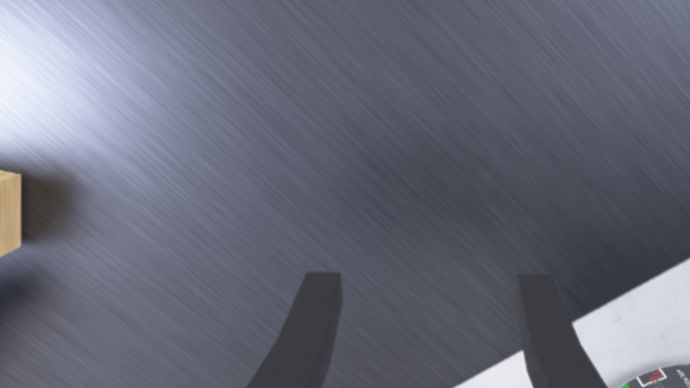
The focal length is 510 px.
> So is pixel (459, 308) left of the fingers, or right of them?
Looks like right.
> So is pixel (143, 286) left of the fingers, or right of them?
Looks like left.
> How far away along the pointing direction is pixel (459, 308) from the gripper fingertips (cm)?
Still 4.0 cm.
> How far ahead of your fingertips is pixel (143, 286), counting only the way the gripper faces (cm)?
4.1 cm.
